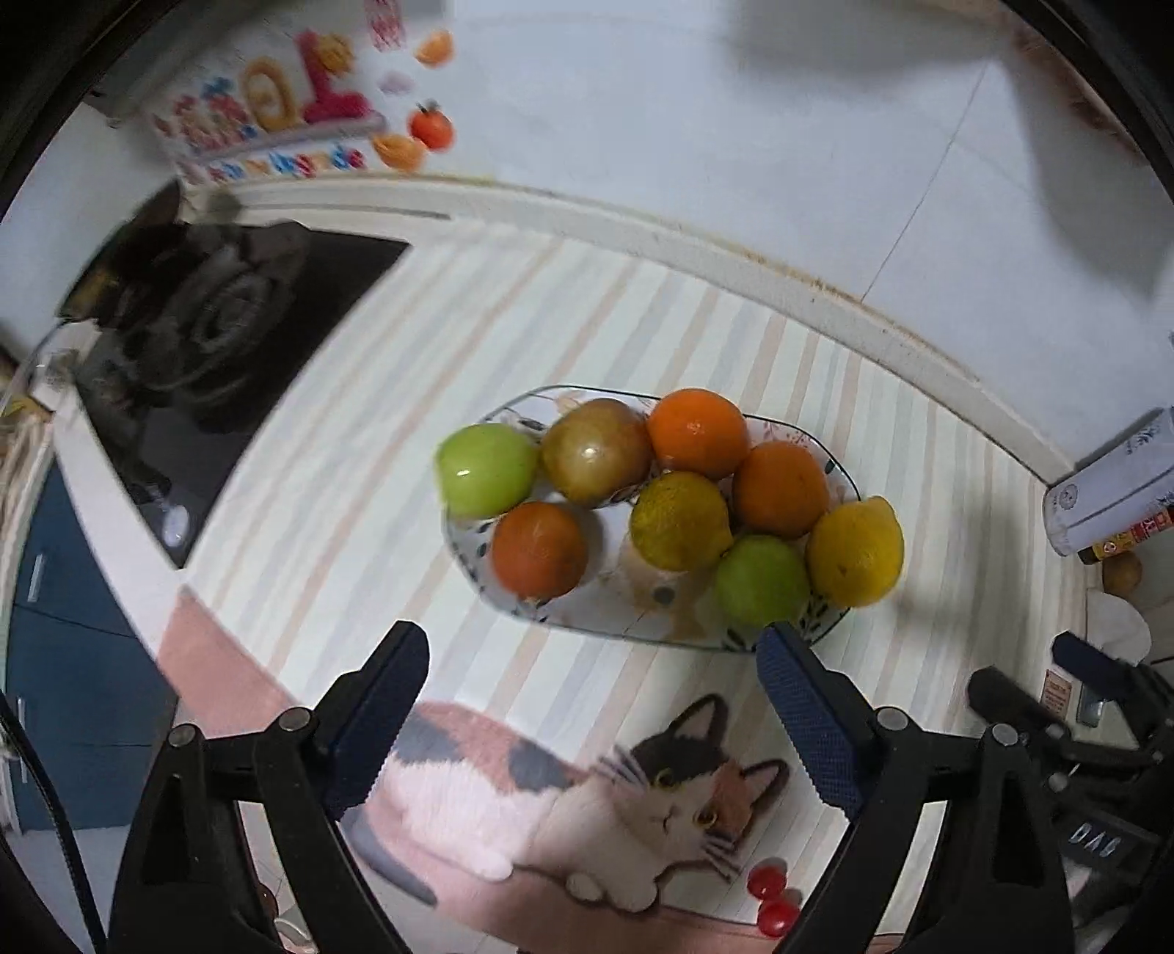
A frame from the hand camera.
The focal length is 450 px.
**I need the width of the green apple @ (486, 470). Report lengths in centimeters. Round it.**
6

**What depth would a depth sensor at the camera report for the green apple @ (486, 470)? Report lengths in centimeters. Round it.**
24

